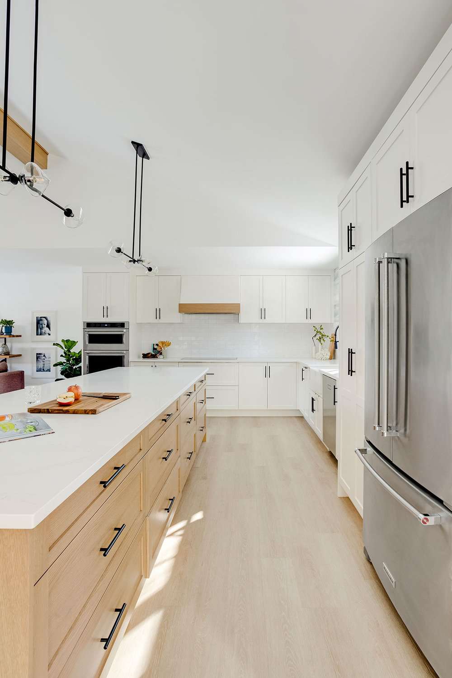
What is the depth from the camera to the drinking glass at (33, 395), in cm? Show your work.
Edge pixels: (32, 385), (32, 406)
True size across the line of sight: about 10.8 cm
Size in pixels = 406 - 385 = 21 px
Focal length: about 380 px
Distance from the camera = focal length * true size / size in pixels = 380 * 10.8 / 21 = 195.4 cm
